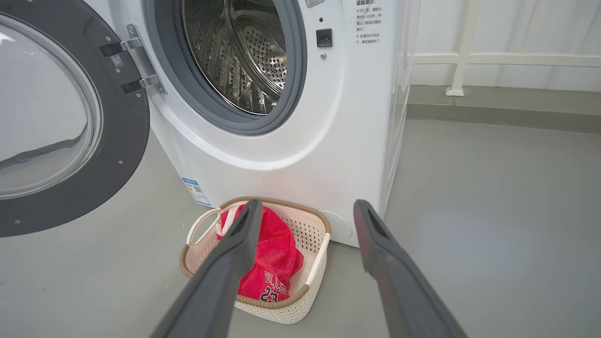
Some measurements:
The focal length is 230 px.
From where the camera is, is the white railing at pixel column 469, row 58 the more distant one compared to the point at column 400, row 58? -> Yes.
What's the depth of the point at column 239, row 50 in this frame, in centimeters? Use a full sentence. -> From the lens, the point at column 239, row 50 is about 79.5 cm away.
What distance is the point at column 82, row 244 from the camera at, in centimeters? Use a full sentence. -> The point at column 82, row 244 sits 79.1 cm from the camera.
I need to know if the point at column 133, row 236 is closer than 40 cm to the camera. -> No.
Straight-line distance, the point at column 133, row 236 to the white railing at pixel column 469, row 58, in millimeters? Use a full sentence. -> The real-world distance between the point at column 133, row 236 and the white railing at pixel column 469, row 58 is approximately 1586 mm.
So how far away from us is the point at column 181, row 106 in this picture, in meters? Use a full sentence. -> The point at column 181, row 106 sits 0.555 m from the camera.
